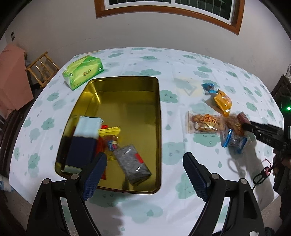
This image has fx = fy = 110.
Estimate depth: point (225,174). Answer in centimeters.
It's roughly 17.0 centimeters from the lens.
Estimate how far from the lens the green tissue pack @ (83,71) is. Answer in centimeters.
Its depth is about 29.7 centimeters.
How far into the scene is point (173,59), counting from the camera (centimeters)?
40.1 centimeters or so.
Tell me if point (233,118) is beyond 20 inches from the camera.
no
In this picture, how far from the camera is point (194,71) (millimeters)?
I'd estimate 357 millimeters.
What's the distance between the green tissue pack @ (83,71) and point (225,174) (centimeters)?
Looks like 47.6 centimeters.
